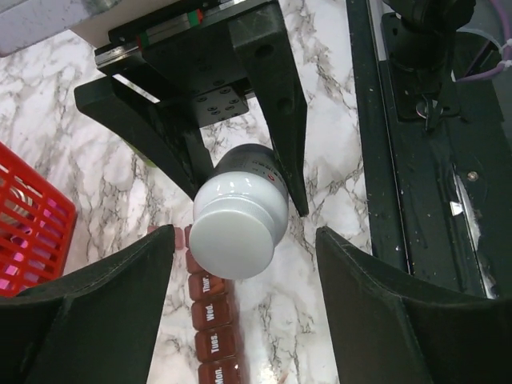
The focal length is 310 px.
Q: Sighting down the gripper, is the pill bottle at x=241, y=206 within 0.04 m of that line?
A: yes
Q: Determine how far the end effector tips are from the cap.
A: 0.011 m
